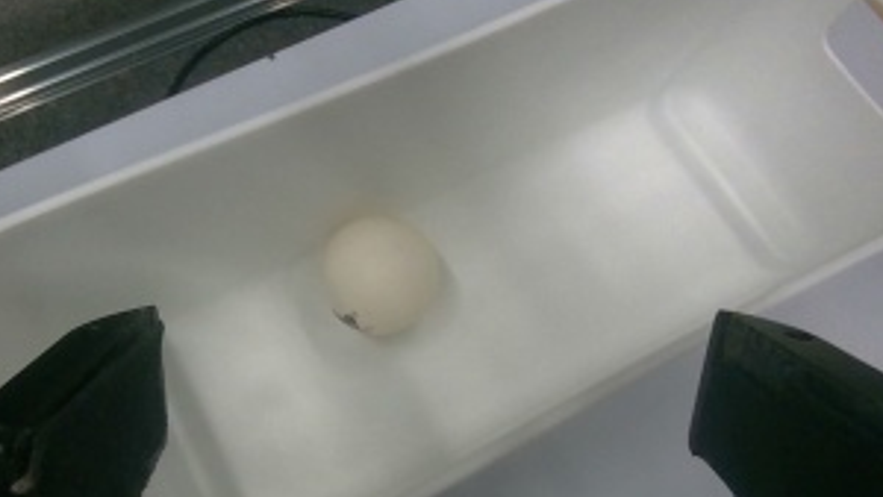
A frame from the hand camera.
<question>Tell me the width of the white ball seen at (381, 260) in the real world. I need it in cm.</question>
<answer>4.3 centimetres</answer>
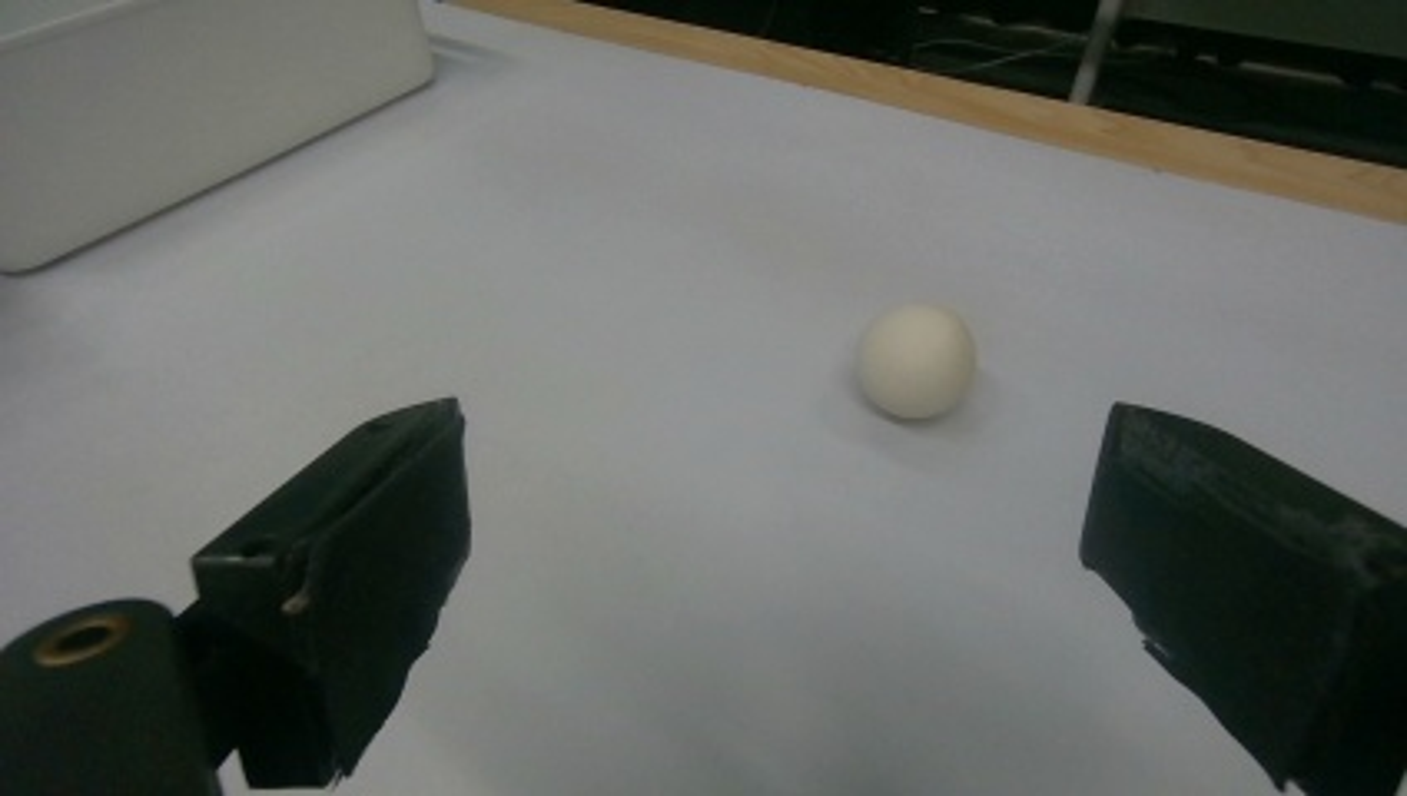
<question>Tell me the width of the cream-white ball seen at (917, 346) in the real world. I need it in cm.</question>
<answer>3.7 centimetres</answer>
